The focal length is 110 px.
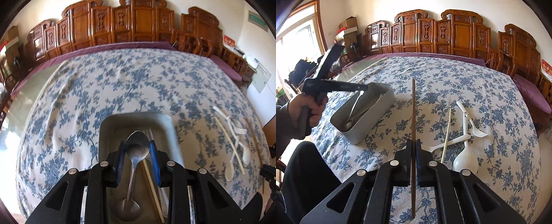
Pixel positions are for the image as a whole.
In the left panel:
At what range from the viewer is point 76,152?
189 mm

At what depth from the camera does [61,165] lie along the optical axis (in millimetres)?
167

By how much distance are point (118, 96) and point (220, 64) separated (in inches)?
43.53

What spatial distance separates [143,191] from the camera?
15.3cm

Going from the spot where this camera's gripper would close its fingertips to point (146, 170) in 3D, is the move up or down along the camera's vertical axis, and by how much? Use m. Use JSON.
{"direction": "down", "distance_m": 0.060}

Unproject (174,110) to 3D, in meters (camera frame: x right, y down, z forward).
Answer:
(0.094, -0.018, 0.260)

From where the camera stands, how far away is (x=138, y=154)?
0.124 m

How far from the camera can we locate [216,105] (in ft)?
0.923

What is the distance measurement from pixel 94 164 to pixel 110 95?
7.44 inches

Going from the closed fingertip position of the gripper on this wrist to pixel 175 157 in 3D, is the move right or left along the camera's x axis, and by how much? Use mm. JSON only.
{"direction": "right", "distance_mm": 63}

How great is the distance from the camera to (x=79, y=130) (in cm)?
22.0

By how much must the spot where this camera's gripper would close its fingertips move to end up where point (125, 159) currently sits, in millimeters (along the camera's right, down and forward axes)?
(-22, 45, 56)

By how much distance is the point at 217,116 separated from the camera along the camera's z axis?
253 millimetres

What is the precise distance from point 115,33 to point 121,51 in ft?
2.293

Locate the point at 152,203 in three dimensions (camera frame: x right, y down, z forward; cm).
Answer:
(2.6, 15.1, 14.0)

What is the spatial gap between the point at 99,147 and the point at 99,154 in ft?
0.033

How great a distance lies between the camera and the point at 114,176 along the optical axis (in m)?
0.071

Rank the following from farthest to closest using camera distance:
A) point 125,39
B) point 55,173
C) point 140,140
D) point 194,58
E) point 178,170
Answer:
point 125,39
point 194,58
point 55,173
point 140,140
point 178,170

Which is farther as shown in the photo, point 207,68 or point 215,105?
point 207,68

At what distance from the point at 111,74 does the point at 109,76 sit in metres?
0.012

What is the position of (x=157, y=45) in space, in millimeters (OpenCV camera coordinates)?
(200, -727, 885)

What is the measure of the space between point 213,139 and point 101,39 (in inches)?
50.81

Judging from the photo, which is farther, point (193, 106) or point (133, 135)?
point (193, 106)

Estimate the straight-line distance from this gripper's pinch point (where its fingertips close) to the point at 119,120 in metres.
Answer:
0.075

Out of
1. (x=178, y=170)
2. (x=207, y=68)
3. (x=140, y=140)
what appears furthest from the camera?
(x=207, y=68)

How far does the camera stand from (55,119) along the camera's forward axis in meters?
0.233

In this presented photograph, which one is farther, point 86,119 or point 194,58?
point 194,58
